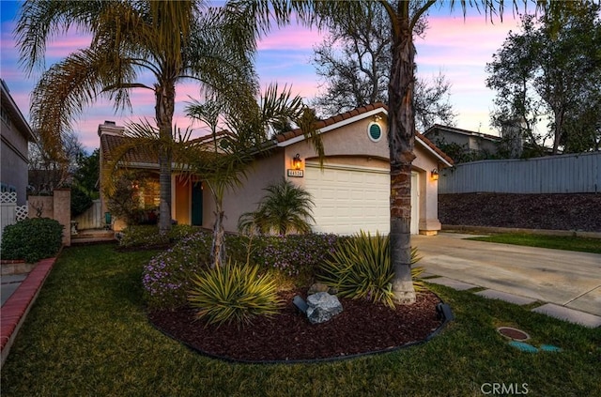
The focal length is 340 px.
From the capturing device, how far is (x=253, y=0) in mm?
5516

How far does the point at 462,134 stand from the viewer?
23203 millimetres

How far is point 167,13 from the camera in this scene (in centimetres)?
346

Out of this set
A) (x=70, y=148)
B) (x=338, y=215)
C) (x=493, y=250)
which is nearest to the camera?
(x=493, y=250)

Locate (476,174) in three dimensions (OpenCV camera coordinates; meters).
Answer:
(8.68, -1.20, 16.92)

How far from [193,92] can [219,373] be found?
26.7 ft

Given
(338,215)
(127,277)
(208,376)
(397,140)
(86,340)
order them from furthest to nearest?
(338,215) > (127,277) > (397,140) > (86,340) > (208,376)

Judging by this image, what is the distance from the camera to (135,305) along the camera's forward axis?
485cm

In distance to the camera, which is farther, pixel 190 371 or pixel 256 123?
pixel 256 123

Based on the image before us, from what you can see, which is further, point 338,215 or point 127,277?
point 338,215

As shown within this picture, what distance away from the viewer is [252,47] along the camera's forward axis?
263 inches

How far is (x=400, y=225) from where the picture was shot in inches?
180

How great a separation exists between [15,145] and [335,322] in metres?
17.7

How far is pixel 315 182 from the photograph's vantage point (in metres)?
10.6

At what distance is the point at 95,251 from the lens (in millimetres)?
9375

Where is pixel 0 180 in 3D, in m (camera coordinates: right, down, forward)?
(-9.81, -0.58, 11.23)

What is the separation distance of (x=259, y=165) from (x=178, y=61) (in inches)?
281

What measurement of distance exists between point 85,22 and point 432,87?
20.0m

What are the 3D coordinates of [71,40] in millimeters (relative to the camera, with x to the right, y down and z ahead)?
(-5410, -3732, 8125)

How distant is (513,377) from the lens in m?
2.81

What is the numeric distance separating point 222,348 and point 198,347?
241 millimetres

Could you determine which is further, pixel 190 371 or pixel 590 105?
pixel 590 105

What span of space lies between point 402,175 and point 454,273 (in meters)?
3.03
